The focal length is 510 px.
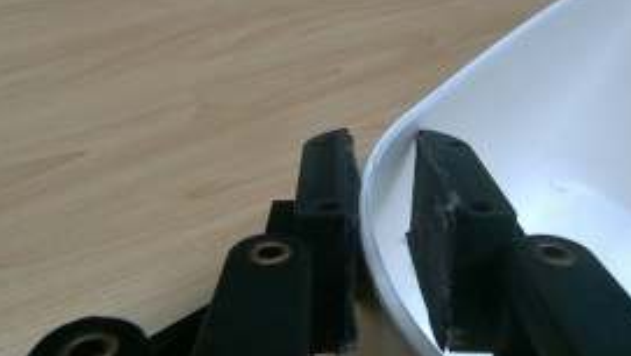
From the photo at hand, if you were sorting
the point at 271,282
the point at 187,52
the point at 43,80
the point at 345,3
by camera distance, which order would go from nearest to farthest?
the point at 271,282, the point at 43,80, the point at 187,52, the point at 345,3

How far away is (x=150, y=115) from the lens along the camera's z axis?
30.2 cm

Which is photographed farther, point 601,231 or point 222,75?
point 222,75

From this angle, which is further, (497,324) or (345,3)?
(345,3)

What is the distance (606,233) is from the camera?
0.845ft

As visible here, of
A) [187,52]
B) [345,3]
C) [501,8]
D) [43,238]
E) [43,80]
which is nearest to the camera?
[43,238]

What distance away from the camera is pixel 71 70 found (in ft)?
1.053

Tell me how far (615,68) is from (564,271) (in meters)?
0.205

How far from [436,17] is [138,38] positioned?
0.247 metres

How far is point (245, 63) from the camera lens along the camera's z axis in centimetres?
34.9

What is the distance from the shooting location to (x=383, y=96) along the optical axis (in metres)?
0.346

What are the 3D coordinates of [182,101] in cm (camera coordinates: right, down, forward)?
(-8.2, -4.8, 31.4)

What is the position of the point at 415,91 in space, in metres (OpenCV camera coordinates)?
(0.071, -0.061, 0.356)

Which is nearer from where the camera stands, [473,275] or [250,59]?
[473,275]

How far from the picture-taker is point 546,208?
257 mm

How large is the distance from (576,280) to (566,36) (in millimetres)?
164

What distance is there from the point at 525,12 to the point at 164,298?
0.416 meters

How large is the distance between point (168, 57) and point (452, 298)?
0.307m

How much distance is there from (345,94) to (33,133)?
7.39 inches

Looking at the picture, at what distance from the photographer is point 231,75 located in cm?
33.9

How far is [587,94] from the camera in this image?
0.232m

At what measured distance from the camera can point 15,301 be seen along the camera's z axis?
21.7 cm

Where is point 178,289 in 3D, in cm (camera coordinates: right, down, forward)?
(-6.1, 5.0, 23.0)
